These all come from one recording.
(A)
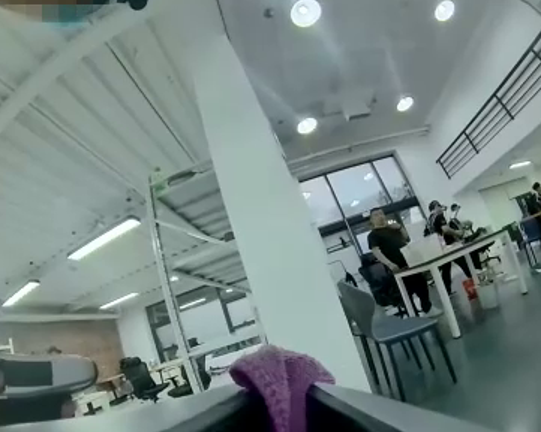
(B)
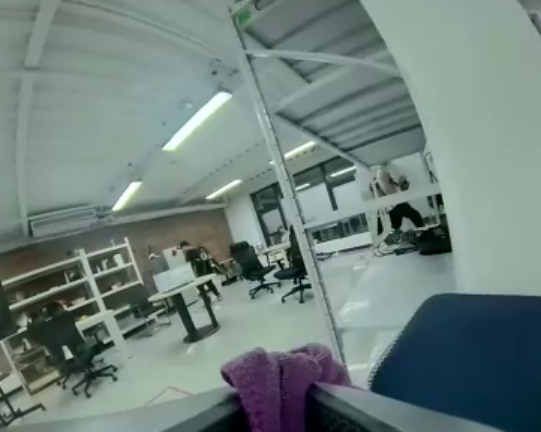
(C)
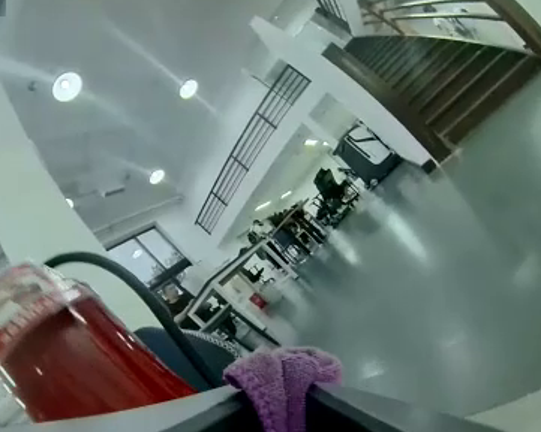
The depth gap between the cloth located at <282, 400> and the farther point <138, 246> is 6.0 m.
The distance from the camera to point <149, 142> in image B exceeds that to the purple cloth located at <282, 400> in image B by 3.3 m.
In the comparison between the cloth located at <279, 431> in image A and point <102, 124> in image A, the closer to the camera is the cloth located at <279, 431> in image A.
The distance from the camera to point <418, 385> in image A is 1.0 m.
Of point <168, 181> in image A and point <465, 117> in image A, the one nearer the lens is point <168, 181> in image A.
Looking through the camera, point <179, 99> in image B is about 2.7 m away.
